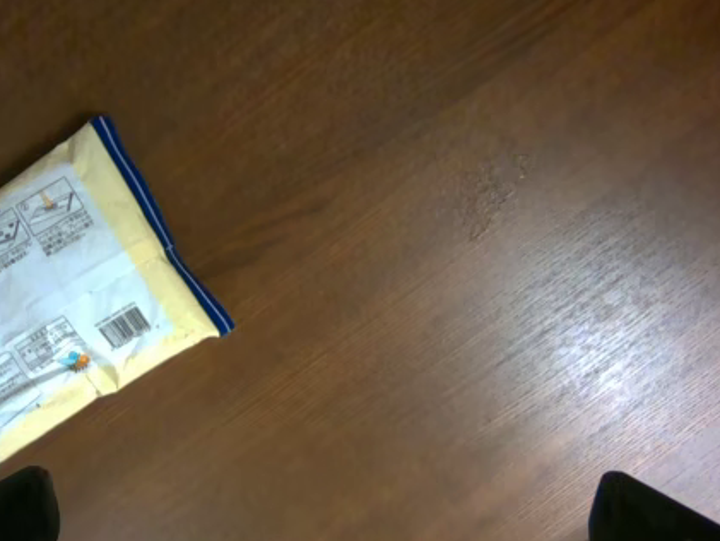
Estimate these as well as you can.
In the photo, the barcode at 127,326 is found to the left of the gripper.
The approach-axis offset between the TCP and the barcode at 127,326 is 203 mm.
